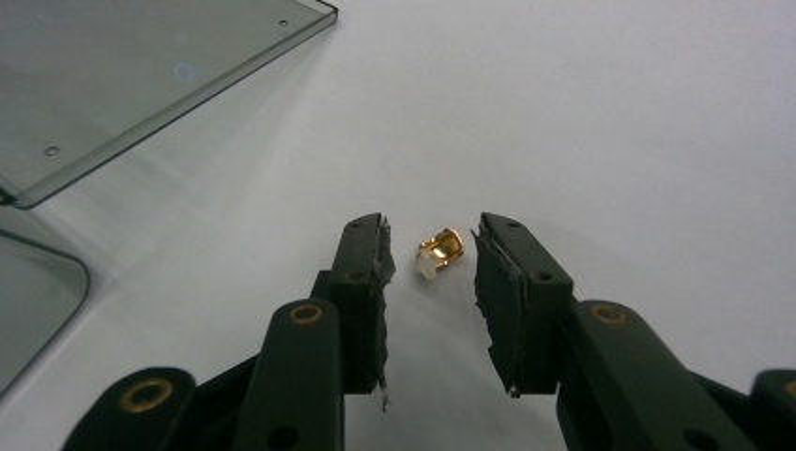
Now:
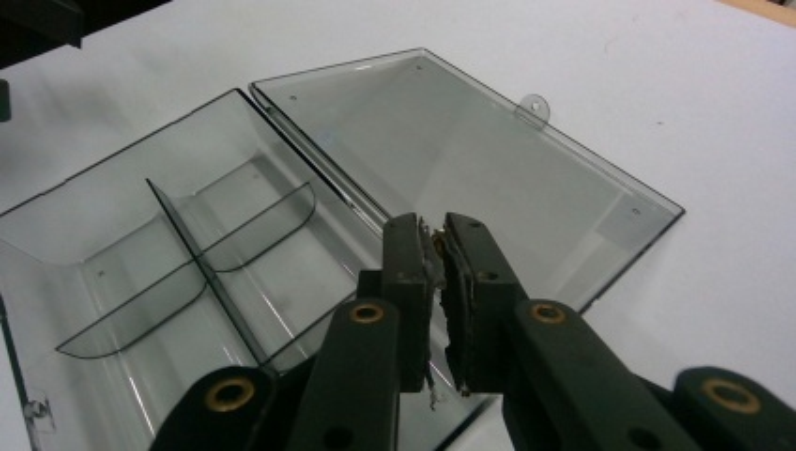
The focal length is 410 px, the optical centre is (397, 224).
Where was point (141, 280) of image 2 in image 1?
out of view
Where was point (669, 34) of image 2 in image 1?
out of view
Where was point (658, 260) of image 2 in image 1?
[315, 75]
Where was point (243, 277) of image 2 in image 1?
out of view
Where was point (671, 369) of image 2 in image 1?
[314, 188]
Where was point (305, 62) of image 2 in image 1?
out of view
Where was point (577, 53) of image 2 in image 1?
out of view
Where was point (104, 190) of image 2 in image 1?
out of view
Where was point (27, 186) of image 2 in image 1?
out of view
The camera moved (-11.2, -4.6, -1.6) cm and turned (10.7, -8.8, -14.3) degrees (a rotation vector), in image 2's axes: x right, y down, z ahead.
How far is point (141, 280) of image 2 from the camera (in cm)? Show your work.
Same point in image 1: out of view, so can't triangulate
Depth ≈ 19.7 cm
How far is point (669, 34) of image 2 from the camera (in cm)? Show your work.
Same point in image 1: out of view, so can't triangulate
Depth ≈ 26.5 cm
